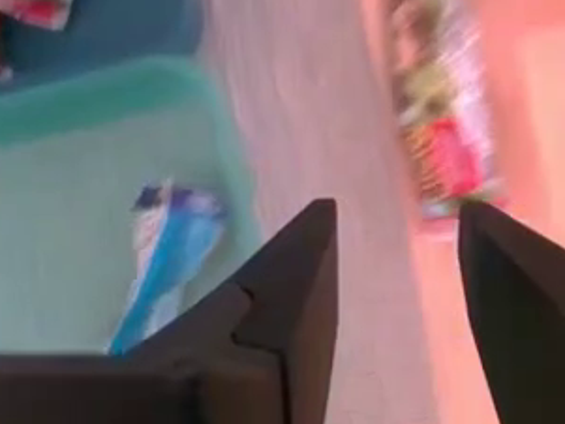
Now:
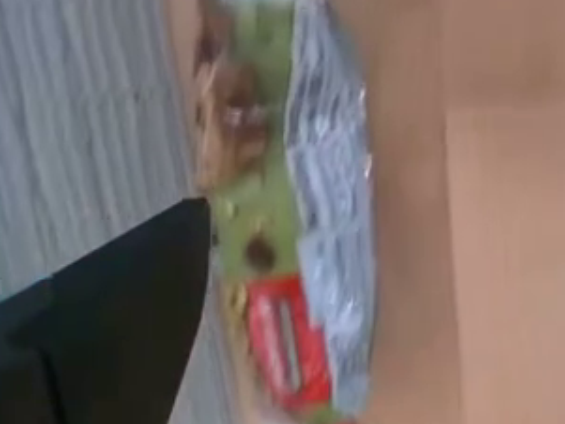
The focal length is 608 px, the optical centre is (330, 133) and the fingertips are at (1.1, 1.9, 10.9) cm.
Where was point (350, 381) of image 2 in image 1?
[489, 182]
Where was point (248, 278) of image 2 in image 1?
[428, 120]
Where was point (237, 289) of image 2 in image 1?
[420, 128]
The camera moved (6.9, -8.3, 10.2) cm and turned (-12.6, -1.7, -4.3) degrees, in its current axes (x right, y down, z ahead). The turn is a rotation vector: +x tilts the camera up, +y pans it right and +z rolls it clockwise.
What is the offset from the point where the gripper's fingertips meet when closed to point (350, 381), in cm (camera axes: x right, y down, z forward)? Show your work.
Match in image 1: (489, 182)
Lens distortion: small
With the camera's turn undone = (489, 182) rotated by (12.6, 1.7, 4.3) degrees = (510, 60)
Shift in y = 60 - 381 = -321 px
Pixels from centre = 60 - 133 = -73 px
Depth = (focal length * move down - pixels from centre * move ahead) / shift = (608 * (-8.3) - (-73) * 10.2) / (-321) = (-5046.4 - (-744.6)) / (-321) = -4301.8 / (-321) = 13.4 cm
Right of the camera = (x - centre x) * depth / focal length = (350 - 330) * 13.4 / 608 = 0.4 cm
Down from the camera = (y - centre y) * depth / focal length = (381 - 133) * 13.4 / 608 = 5.5 cm
Offset = (right, down, depth) - fingertips = (0.4, 5.5, 13.4) - (1.1, 1.9, 10.9) = (-0.7, 3.6, 2.5) cm
Between the fingers? no
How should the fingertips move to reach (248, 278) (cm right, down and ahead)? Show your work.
Match in image 1: (428, 120)
Lens distortion: small
With the camera's turn undone = (428, 120) rotated by (12.6, 1.7, 4.3) degrees = (456, -8)
Shift in y = -8 - 278 = -286 px
Pixels from centre = -8 - 133 = -141 px
Depth = (focal length * move down - pixels from centre * move ahead) / shift = (608 * (-8.3) - (-141) * 10.2) / (-286) = (-5046.4 - (-1438.2)) / (-286) = -3608.2 / (-286) = 12.6 cm
Right of the camera = (x - centre x) * depth / focal length = (248 - 330) * 12.6 / 608 = -1.7 cm
Down from the camera = (y - centre y) * depth / focal length = (278 - 133) * 12.6 / 608 = 3.0 cm
Offset = (right, down, depth) - fingertips = (-1.7, 3.0, 12.6) - (1.1, 1.9, 10.9) = (-2.8, 1.1, 1.7) cm
Between the fingers? maybe
